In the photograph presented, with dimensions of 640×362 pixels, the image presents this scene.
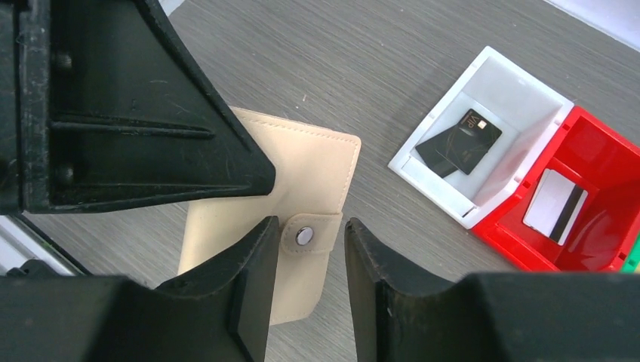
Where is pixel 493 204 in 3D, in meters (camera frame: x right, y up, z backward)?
(0.191, -0.021, -0.349)

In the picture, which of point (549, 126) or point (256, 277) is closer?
point (256, 277)

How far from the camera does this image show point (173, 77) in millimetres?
103

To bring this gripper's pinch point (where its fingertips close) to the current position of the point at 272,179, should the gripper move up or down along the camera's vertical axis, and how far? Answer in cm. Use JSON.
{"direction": "up", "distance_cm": 2.1}

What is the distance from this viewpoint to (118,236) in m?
0.386

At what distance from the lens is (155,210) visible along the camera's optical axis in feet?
1.298

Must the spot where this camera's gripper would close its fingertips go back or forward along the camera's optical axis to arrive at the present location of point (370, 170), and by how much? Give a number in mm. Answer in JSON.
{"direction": "forward", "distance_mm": 270}

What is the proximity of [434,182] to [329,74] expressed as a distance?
209 millimetres

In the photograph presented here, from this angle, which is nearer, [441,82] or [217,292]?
[217,292]

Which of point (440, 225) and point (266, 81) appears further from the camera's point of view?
point (266, 81)

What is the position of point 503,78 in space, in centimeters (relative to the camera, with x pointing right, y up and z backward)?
(22.8, 13.0, -39.5)

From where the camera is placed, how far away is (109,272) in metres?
0.374

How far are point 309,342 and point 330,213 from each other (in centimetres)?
25.0

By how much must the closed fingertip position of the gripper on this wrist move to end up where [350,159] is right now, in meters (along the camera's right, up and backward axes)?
(0.021, 0.031, -0.017)

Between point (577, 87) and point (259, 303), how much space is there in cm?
56.6

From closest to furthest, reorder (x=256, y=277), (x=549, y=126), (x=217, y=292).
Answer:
(x=217, y=292)
(x=256, y=277)
(x=549, y=126)

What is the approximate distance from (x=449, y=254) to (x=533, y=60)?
320mm

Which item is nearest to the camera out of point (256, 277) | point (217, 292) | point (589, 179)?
point (217, 292)

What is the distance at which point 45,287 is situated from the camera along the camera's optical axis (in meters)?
0.034

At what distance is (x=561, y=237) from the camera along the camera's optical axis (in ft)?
1.308

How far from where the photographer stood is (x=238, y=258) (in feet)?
0.311

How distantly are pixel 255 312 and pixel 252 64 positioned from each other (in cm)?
42.6

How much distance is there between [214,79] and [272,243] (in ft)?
1.256

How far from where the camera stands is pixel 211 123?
11.5cm

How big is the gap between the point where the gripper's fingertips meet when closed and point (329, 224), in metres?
0.023

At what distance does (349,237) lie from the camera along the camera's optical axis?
12.0cm

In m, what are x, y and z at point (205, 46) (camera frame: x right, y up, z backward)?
(-0.157, 0.197, -0.462)
